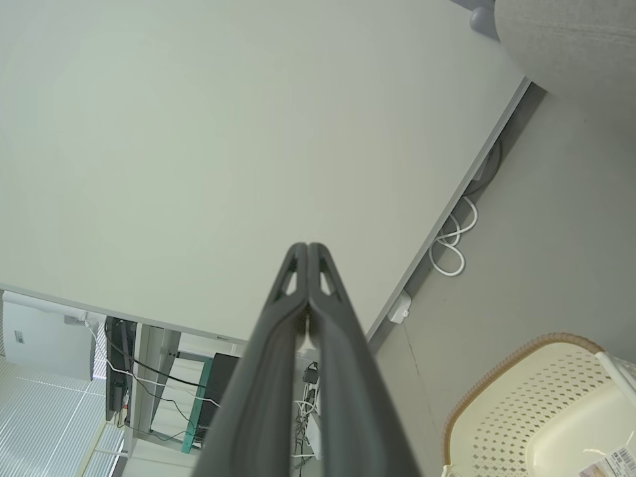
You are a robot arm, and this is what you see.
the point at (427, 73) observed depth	62 centimeters
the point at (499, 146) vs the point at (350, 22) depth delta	19 centimeters
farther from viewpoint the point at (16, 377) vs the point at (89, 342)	the point at (16, 377)
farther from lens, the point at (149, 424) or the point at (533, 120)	the point at (149, 424)
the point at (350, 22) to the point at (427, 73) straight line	18 centimeters
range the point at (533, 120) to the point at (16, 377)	319 centimeters
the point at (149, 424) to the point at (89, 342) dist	65 centimeters
